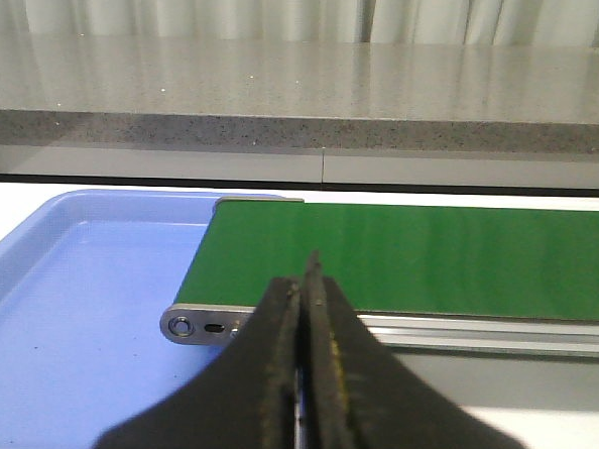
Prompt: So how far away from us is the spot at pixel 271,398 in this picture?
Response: 0.070 metres

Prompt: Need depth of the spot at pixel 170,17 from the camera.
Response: 1.105 metres

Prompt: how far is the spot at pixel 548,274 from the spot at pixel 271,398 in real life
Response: 0.326 metres

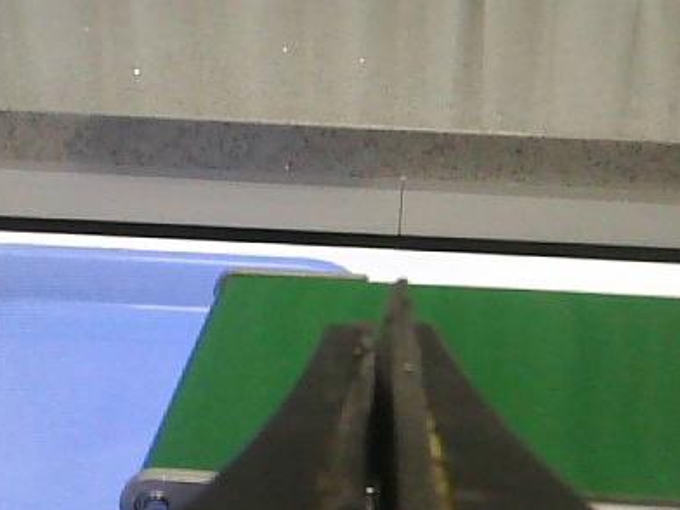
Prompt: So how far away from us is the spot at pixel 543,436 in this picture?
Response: 0.345 metres

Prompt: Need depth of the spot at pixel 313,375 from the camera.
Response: 0.103 metres

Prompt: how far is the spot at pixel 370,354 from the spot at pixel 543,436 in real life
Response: 0.253 metres

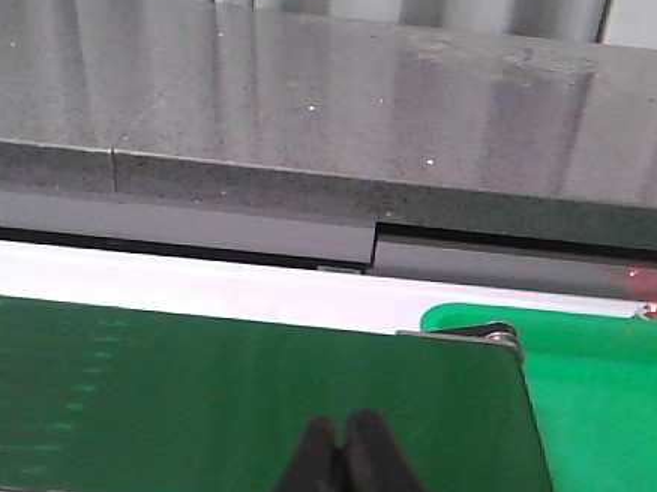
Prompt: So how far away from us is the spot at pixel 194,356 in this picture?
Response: 0.423 metres

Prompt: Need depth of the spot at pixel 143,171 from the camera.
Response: 0.611 metres

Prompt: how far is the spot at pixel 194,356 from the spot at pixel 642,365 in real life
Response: 0.344 metres

